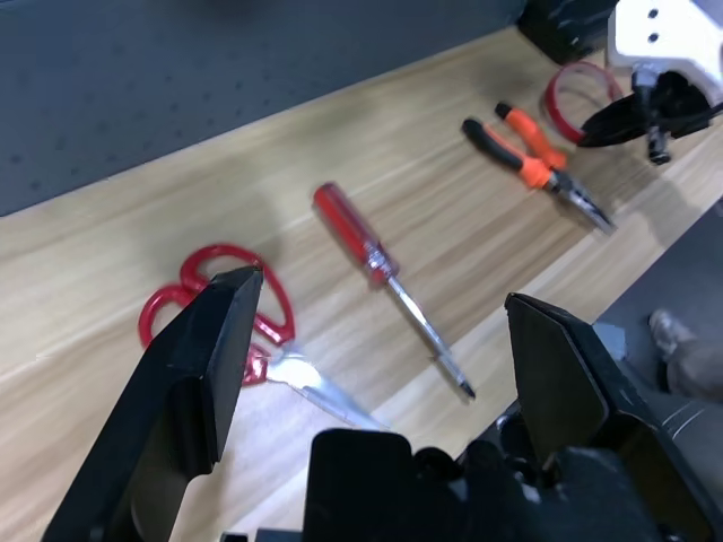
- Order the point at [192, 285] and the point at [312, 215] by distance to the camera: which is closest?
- the point at [192, 285]
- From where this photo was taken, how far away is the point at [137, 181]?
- approximately 32.9 cm
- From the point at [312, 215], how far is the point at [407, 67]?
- approximately 20.3 cm
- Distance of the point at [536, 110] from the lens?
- approximately 42.5 cm
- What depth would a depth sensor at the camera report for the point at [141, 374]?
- approximately 8.0 cm
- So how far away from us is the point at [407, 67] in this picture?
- approximately 43.5 cm
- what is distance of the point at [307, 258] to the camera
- approximately 32.2 cm
